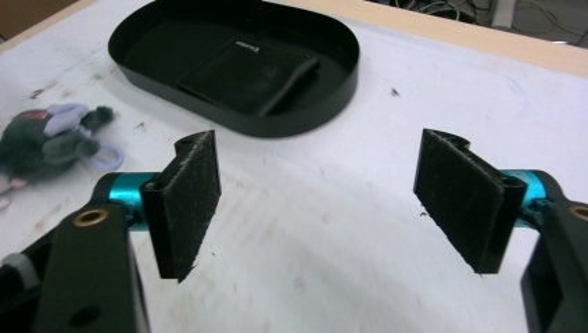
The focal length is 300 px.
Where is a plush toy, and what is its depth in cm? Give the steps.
Position in the image: (47, 140)
Edges: (47, 109), (61, 172)
Size in pixels = √((61 − 47)² + (172 − 109)²) = 65 px
True size ≈ 5.5 cm
Distance = focal length × true size / size in pixels = 300 × 5.5 / 65 = 25.4 cm
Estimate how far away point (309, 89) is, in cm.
28.8
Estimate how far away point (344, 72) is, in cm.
29.6
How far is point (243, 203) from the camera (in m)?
0.231
